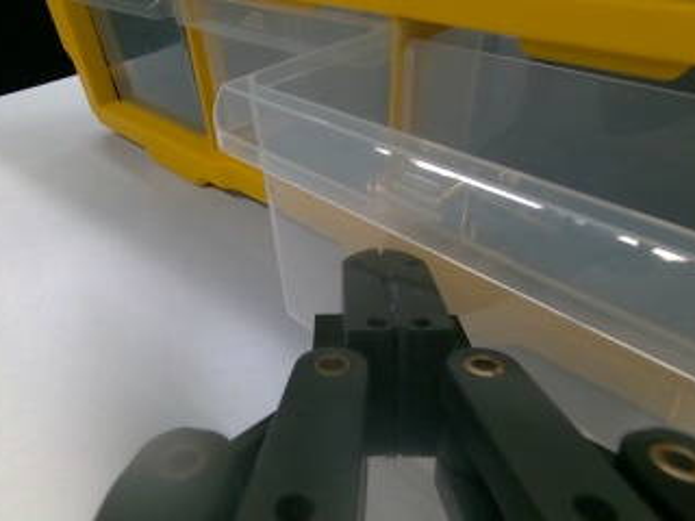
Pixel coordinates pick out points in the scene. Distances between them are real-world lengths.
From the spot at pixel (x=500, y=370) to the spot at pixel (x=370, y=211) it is 0.038 m.
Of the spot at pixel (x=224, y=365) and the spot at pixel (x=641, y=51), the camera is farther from the spot at pixel (x=224, y=365).
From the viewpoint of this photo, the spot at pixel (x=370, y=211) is 0.092 m away.
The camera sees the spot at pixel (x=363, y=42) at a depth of 0.145 m.
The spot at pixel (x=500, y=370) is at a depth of 0.071 m.
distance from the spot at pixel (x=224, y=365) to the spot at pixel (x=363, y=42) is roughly 0.123 m
